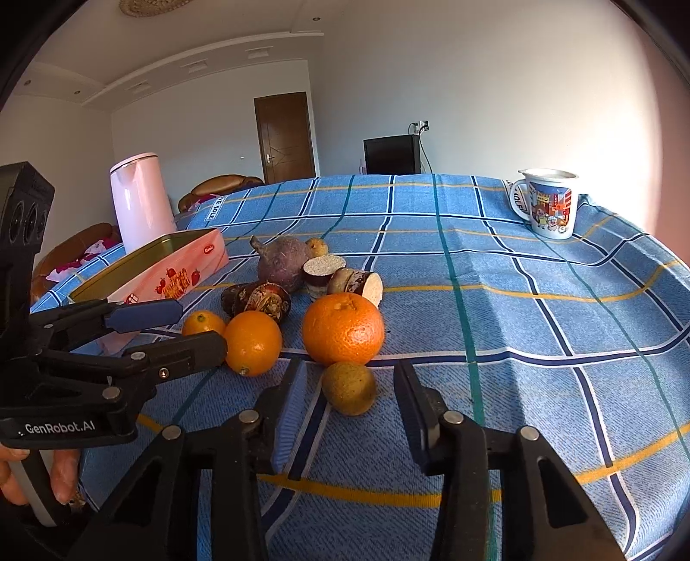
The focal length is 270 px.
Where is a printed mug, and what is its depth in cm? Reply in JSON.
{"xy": [548, 203], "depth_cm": 27.9}
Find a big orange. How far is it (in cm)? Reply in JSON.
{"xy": [343, 328], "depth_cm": 13.2}
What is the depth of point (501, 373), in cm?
12.2
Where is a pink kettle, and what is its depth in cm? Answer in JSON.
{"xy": [138, 199], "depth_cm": 37.8}
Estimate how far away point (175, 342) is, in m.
0.099
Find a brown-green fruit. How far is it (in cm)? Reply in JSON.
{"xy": [350, 387], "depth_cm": 11.1}
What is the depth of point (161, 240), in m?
0.337
